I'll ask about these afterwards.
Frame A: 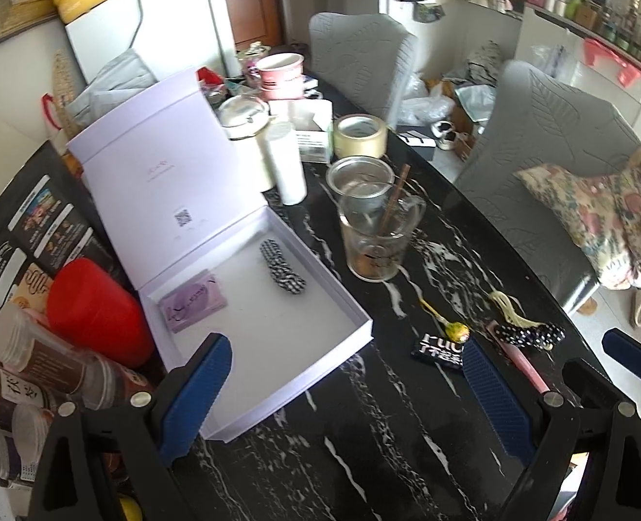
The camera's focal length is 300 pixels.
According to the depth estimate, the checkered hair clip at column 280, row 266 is 38.2cm from the camera.
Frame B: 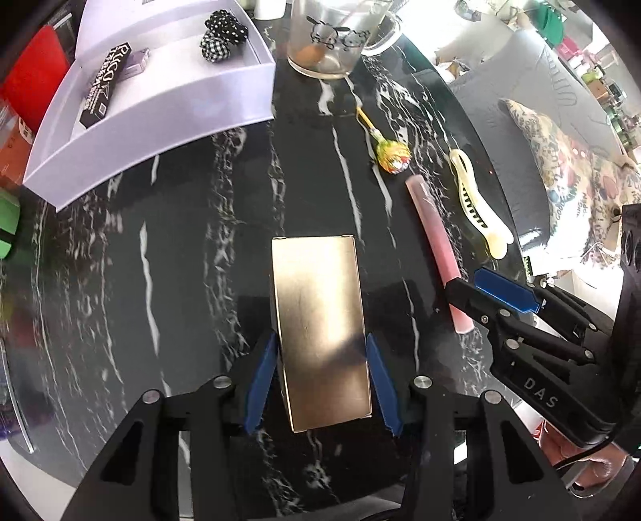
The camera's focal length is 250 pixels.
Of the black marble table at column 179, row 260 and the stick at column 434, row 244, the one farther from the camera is the stick.
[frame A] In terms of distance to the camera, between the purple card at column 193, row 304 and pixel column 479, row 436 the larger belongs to the purple card at column 193, row 304.
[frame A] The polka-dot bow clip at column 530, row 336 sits 28.3cm from the camera.
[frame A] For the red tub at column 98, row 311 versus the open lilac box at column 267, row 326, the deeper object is the open lilac box.
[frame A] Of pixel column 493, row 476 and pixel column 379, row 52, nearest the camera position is pixel column 493, row 476.
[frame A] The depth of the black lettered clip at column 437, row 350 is 31.4cm.
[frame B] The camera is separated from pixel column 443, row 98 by 23.9cm.
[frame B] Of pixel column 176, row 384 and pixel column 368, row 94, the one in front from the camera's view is pixel column 176, row 384.
